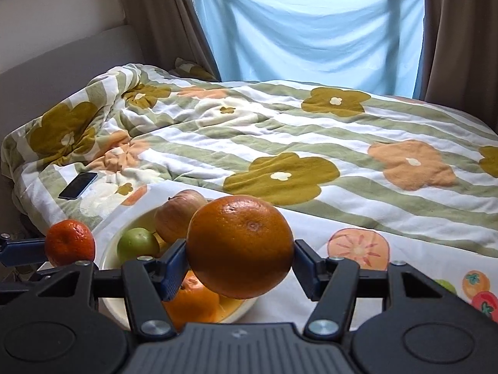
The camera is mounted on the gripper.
Prompt: The orange at <239, 246> stays where it is. Does the cloth at <352, 31> need to move up or down in the image to get there?
Response: Down.

Prompt: Which side of the image would the cloth at <352, 31> move toward on its way to the green fruit at <135, 243>, the left or the right?
Response: Left.

Prompt: Can you tell me if the orange at <239, 246> is too wide for a gripper that opens to 7 centimetres? (Y/N)
Response: N.

Prompt: Can you tell me if the cloth at <352, 31> is right or left of the orange at <239, 246> in this shot?
Response: Right.

